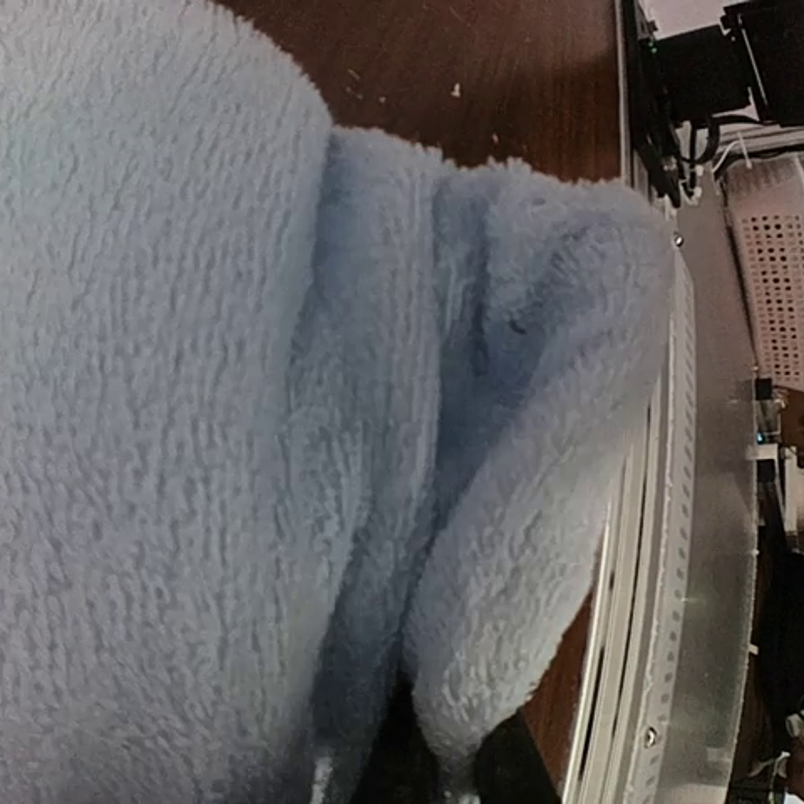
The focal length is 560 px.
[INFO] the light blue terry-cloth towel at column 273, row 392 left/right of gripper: left
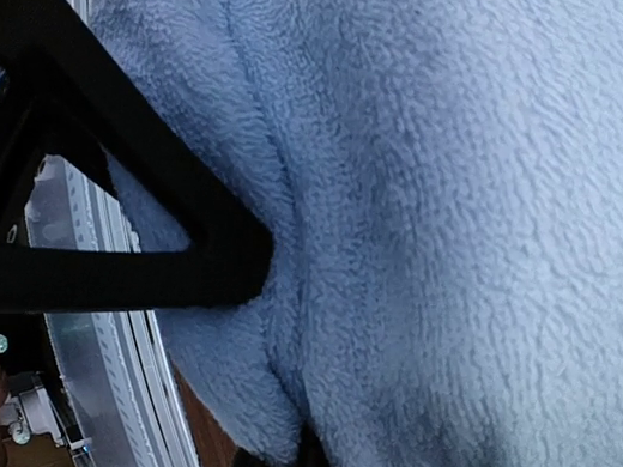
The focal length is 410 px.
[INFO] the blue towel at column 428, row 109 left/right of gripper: right
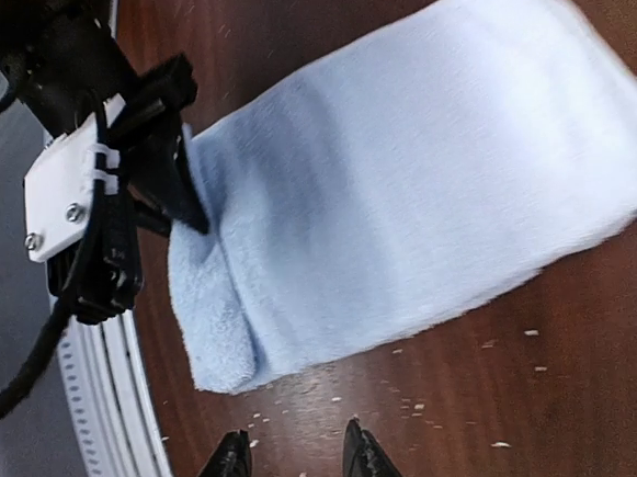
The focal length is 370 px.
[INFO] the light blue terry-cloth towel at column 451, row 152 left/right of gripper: right
